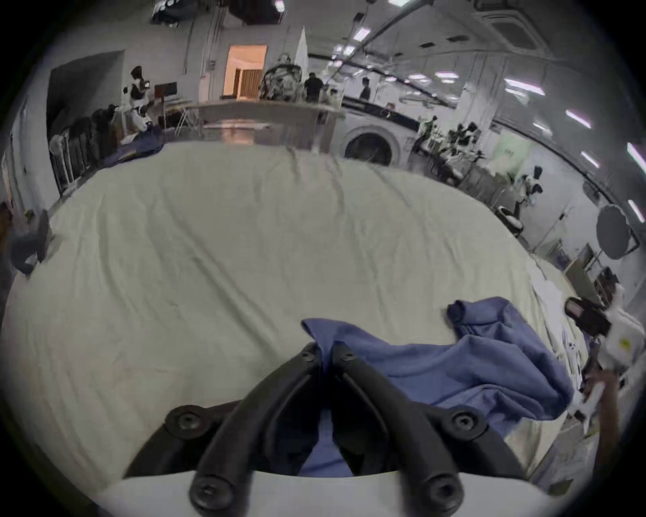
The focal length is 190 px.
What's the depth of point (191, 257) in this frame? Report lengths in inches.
around 9.0 in

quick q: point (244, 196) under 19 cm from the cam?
no

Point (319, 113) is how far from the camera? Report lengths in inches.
around 33.5 in

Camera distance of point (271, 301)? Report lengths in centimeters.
around 22.0 cm

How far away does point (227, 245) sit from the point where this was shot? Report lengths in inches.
around 10.2 in

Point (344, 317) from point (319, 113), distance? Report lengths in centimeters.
around 106.8 cm

